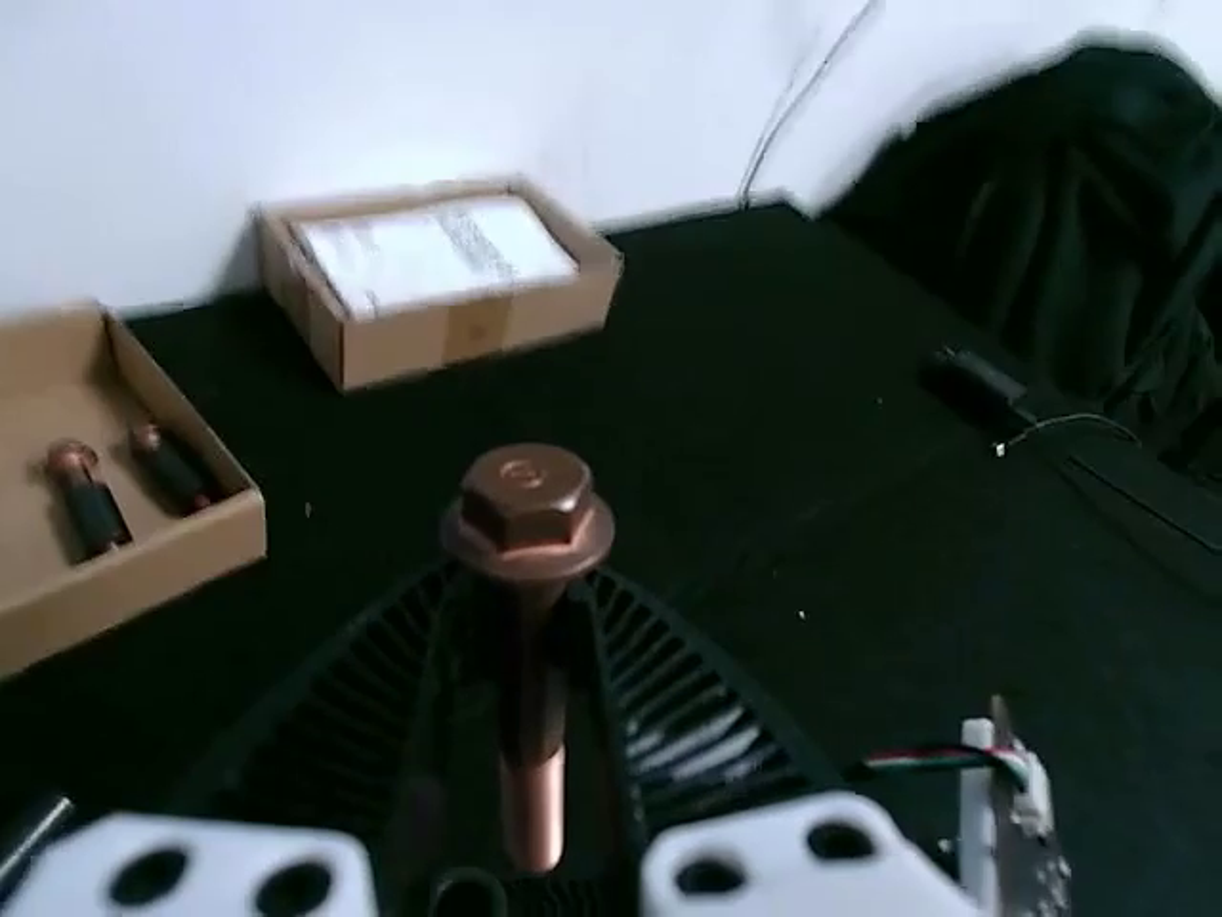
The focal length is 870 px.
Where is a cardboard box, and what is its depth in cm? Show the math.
Location: (396, 344)
Edge pixels: (277, 302), (620, 257)
Apparent size = sqrt((620 - 277)^2 + (302 - 257)^2) = 346 px
True size: about 18.8 cm
Distance from the camera = focal length * true size / apparent size = 870 * 18.8 / 346 = 47.3 cm
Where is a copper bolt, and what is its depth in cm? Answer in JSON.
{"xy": [527, 524], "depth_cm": 11.3}
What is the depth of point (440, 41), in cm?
44.9
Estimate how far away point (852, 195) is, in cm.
77.2
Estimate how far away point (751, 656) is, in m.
0.383
